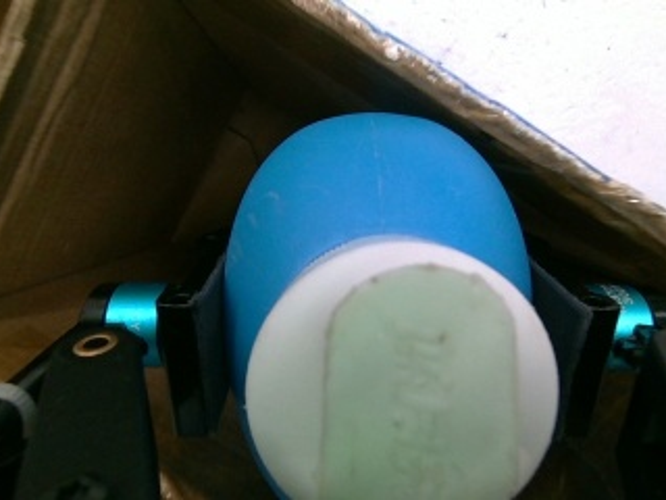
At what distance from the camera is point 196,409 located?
3.26 inches

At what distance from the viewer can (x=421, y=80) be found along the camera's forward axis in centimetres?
7.8

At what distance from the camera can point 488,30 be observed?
0.750 feet

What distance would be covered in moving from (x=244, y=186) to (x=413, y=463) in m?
0.197

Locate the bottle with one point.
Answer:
(375, 196)

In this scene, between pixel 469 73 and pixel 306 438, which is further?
pixel 469 73

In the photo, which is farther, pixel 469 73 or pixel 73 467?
pixel 469 73

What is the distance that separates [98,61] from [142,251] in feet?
0.355

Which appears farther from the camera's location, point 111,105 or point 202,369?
point 111,105

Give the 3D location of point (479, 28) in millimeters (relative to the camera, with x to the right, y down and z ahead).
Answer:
(74, -112, 229)

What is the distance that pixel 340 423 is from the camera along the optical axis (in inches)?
2.38

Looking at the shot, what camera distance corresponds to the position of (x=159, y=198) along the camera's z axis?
18.8 centimetres

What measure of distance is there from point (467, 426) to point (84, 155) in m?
0.113

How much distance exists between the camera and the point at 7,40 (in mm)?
79

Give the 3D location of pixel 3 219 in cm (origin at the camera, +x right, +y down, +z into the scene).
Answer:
(-7.4, -0.7, 9.9)

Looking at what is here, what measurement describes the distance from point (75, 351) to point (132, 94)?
3.38 inches

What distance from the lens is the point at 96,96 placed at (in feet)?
0.363

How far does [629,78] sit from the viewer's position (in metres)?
0.229
